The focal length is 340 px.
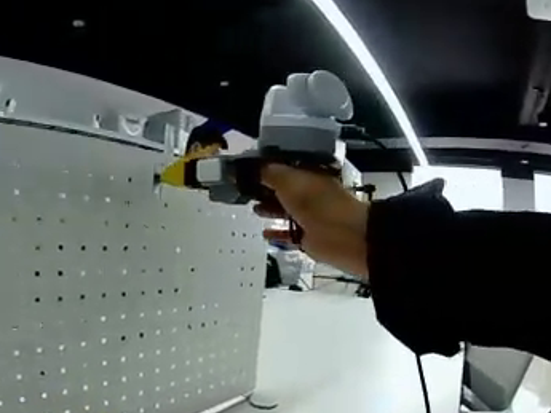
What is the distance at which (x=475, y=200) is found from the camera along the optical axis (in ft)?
16.12

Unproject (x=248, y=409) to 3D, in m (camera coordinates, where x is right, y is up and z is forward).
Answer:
(-0.036, -0.325, 0.477)

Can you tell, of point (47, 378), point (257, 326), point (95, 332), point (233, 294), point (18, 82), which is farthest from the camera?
point (18, 82)

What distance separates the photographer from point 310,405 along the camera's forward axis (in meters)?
0.51

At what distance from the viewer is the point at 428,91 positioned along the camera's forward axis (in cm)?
358.2

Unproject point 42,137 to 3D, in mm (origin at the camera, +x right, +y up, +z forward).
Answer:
(-215, 78, 265)

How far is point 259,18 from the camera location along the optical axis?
259.6 centimetres

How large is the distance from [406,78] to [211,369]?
148.37 inches

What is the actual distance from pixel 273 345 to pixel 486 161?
17.890 feet

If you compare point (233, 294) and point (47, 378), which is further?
point (233, 294)

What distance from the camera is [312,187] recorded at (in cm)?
26.0

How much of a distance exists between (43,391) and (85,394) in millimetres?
52

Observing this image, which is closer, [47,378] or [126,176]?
[47,378]

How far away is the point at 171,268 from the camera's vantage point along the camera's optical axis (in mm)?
393

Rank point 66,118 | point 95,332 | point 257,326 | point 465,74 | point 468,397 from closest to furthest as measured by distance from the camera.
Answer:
1. point 95,332
2. point 257,326
3. point 468,397
4. point 66,118
5. point 465,74

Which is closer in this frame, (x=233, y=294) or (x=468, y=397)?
(x=233, y=294)

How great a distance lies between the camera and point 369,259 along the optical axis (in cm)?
25.2

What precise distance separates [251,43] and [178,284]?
3.04 m

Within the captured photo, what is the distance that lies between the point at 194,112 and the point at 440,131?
339.2 cm

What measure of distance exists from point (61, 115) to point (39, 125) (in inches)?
27.20

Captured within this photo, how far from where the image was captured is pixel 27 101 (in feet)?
7.15

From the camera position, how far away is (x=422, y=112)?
4088 millimetres

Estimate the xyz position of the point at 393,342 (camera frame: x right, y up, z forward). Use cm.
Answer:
(39.0, -40.7, 97.0)
